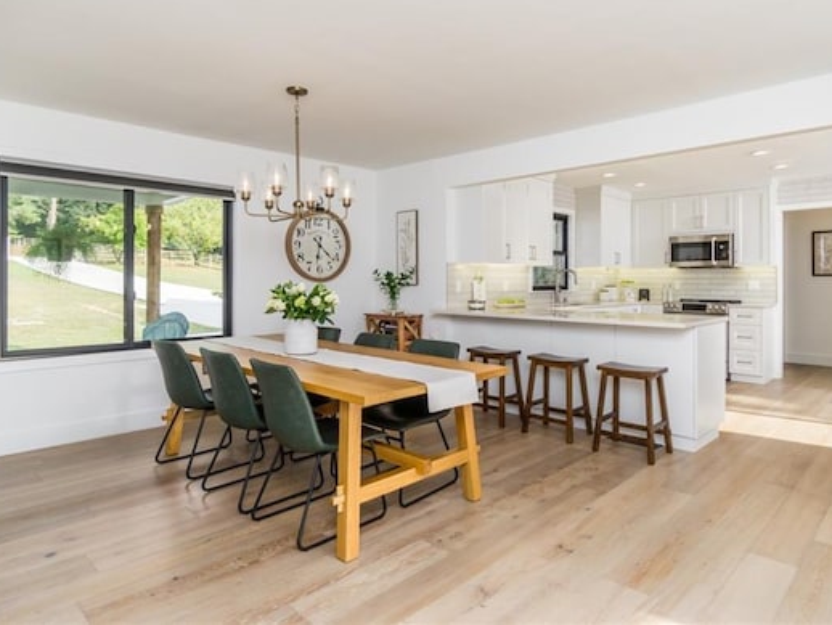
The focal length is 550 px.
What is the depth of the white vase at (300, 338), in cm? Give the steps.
Endpoints: (300, 320), (300, 355)
Actual size: about 22.6 cm
Size in pixels = 355 - 320 = 35 px
Distance from the camera = focal length * actual size / size in pixels = 550 * 22.6 / 35 = 355.1 cm
